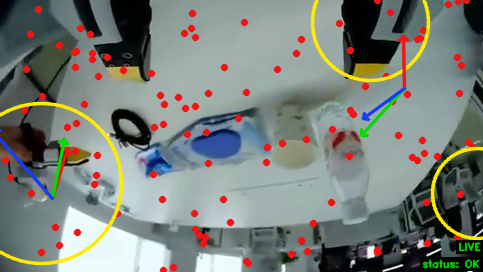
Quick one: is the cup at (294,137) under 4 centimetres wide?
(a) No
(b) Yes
a

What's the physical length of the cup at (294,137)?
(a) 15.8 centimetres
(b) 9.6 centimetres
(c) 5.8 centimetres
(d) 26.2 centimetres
b

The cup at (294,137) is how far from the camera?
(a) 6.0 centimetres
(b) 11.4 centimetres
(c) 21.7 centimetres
c

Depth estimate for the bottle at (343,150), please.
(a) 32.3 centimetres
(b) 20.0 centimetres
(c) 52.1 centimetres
b

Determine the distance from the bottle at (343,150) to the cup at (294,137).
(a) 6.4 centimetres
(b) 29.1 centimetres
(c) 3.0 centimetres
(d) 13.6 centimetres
a

